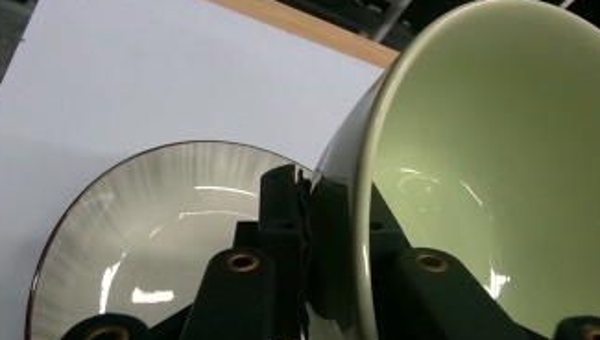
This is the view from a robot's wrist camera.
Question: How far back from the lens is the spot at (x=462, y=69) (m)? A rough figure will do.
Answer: Looking through the camera, the spot at (x=462, y=69) is about 0.14m away.

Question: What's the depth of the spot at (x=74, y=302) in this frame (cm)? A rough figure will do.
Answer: From where the picture was taken, the spot at (x=74, y=302) is about 15cm away.

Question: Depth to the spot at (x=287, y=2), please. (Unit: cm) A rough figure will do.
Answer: From the viewpoint of this photo, the spot at (x=287, y=2) is 181cm away.

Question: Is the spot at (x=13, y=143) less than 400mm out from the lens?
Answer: Yes

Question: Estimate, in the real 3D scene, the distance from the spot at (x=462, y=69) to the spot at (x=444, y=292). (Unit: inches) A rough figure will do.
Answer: The distance from the spot at (x=462, y=69) to the spot at (x=444, y=292) is 4in.

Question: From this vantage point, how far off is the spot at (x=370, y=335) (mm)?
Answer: The z-distance from the camera to the spot at (x=370, y=335) is 69mm.

